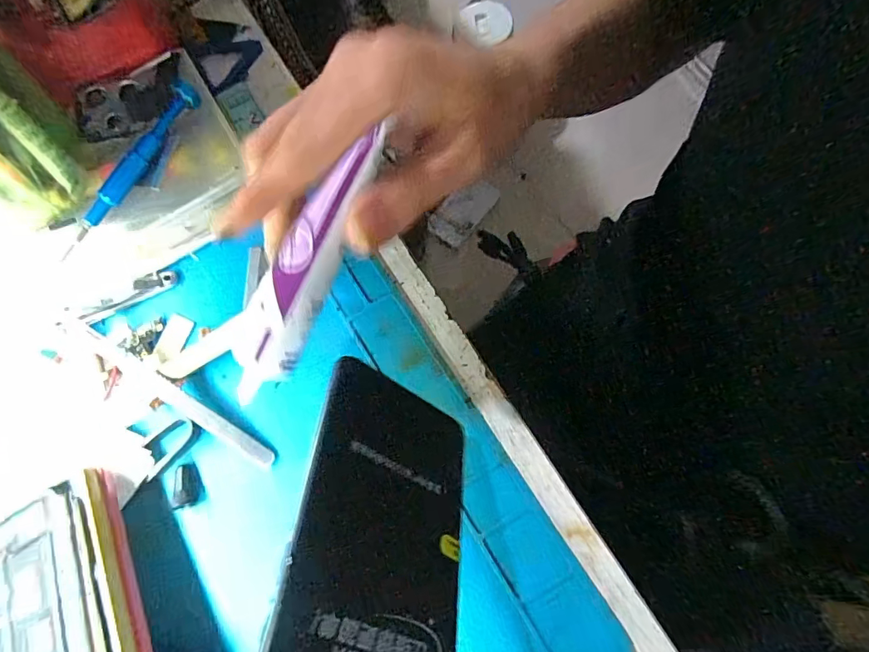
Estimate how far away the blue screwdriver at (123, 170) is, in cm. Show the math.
Edges: (193, 89), (62, 260)
Actual size across the line of sight ≈ 11.9 cm
Size in pixels = sqrt((193 - 62)^2 + (260 - 89)^2) = 215 px
Focal length ≈ 470 px
Distance from the camera = focal length * actual size / size in pixels = 470 * 11.9 / 215 = 26.0 cm
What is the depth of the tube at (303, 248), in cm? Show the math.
Edges: (370, 131), (248, 403)
Actual size across the line of sight ≈ 11.9 cm
Size in pixels = sqrt((370 - 248)^2 + (403 - 131)^2) = 298 px
Distance from the camera = focal length * actual size / size in pixels = 470 * 11.9 / 298 = 18.8 cm
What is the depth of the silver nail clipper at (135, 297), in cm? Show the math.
Edges: (80, 318), (178, 271)
Actual size across the line of sight ≈ 6.3 cm
Size in pixels = sqrt((178 - 80)^2 + (318 - 271)^2) = 109 px
Distance from the camera = focal length * actual size / size in pixels = 470 * 6.3 / 109 = 27.2 cm
